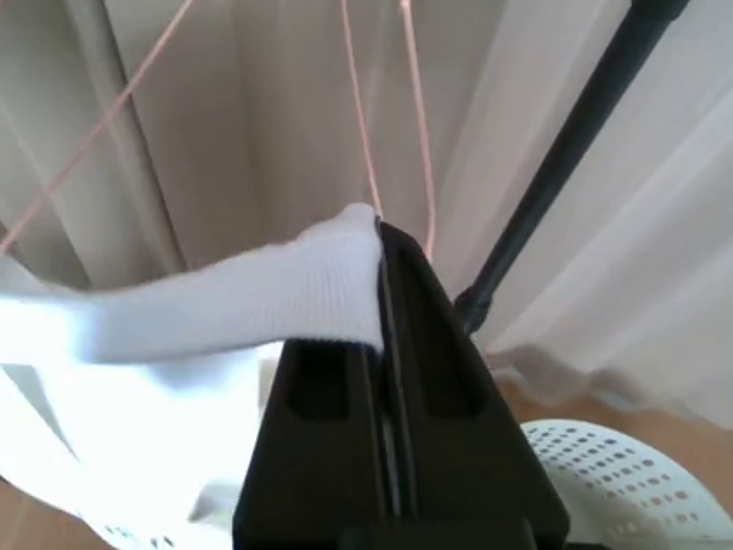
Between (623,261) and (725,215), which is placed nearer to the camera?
(725,215)

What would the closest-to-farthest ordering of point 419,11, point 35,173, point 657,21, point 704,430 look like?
point 657,21, point 419,11, point 35,173, point 704,430

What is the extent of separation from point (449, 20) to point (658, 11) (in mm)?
359

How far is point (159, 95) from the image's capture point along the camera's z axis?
69.6 cm

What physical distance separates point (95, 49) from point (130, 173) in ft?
0.703

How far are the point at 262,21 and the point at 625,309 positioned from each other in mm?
774

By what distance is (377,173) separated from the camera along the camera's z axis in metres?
0.835

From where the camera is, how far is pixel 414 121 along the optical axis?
713 mm

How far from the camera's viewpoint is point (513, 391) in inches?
55.25

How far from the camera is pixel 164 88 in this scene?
0.688 meters

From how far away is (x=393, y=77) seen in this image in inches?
26.52

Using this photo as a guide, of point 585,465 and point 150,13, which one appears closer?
point 150,13

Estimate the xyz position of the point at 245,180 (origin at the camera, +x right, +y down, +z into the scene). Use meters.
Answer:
(-0.196, -0.152, 0.902)

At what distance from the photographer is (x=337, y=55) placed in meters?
0.650

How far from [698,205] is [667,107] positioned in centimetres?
20.7

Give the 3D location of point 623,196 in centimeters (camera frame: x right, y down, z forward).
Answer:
(32.2, -9.9, 73.8)

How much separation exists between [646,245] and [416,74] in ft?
1.501

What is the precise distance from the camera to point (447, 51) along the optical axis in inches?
24.03

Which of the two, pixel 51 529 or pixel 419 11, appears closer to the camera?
pixel 419 11

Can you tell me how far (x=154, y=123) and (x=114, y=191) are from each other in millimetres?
299

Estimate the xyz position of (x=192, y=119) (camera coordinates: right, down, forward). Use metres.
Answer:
(-0.236, -0.211, 0.751)

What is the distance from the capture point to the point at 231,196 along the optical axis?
92.0cm

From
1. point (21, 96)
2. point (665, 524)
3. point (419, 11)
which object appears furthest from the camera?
point (665, 524)
